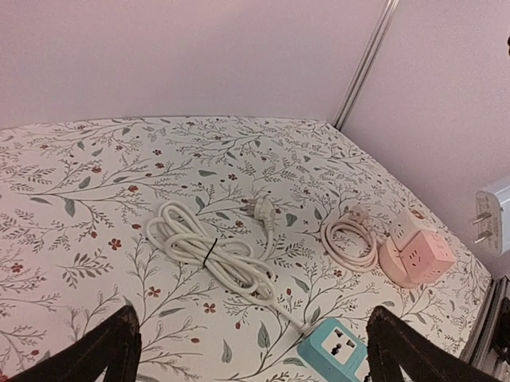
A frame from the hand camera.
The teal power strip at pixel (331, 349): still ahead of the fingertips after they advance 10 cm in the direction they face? No.
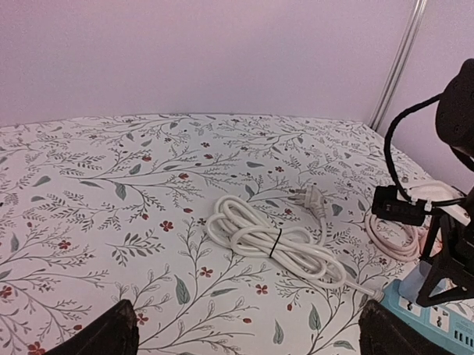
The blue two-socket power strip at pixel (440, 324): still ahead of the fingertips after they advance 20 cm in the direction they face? No.
